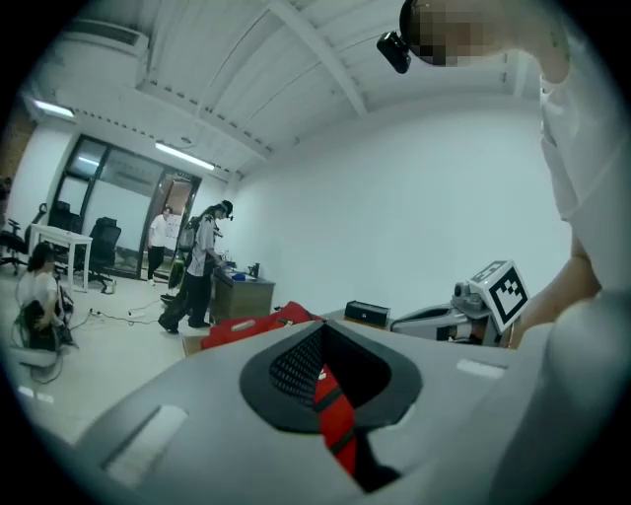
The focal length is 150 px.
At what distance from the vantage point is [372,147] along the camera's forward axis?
1193 millimetres

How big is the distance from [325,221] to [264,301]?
1.067 metres

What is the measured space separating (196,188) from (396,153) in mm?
4013

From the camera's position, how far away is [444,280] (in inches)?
29.57

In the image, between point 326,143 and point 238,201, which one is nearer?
point 326,143

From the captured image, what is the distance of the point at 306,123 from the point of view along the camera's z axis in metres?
1.729

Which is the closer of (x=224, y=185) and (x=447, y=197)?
(x=447, y=197)

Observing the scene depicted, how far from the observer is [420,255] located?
0.863 meters

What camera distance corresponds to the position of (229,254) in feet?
8.217

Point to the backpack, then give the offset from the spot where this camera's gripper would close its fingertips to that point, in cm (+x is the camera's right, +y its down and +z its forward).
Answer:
[251,326], offset (-16.6, 12.5, 20.0)

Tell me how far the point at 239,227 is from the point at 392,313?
2614 mm

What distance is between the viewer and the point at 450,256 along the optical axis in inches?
29.58

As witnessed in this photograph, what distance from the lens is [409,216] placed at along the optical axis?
3.085 feet

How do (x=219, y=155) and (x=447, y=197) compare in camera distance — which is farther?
(x=219, y=155)

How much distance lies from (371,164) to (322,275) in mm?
1081

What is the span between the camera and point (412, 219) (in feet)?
3.036

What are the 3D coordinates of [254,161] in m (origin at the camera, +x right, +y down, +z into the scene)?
(-1.330, -1.860, 2.669)

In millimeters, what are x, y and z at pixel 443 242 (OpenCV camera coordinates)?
(790, -57, 789)
